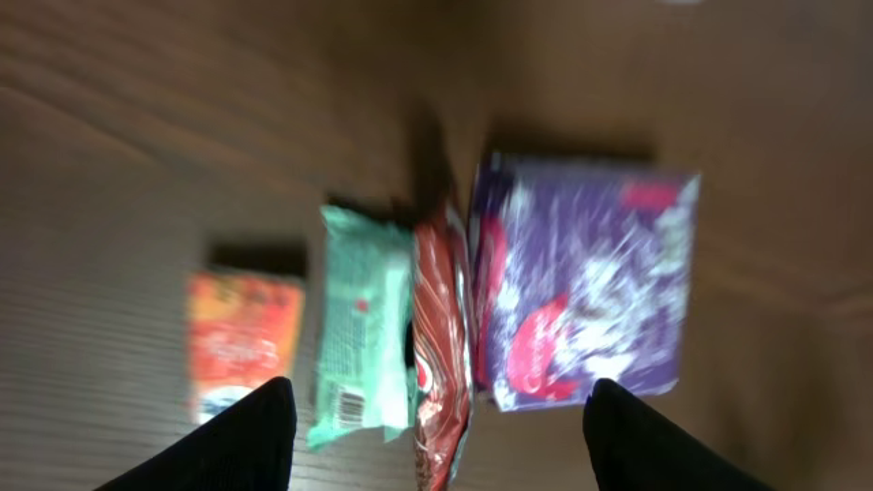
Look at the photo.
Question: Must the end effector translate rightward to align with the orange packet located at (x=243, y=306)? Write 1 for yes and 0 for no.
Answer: 0

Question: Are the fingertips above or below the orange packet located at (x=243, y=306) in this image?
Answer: below

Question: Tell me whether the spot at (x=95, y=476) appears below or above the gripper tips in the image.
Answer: below

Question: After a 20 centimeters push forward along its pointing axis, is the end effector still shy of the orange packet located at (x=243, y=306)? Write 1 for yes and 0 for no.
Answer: 0

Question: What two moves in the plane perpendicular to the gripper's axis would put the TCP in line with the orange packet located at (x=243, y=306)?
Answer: 9.1 centimeters left, then 4.3 centimeters down

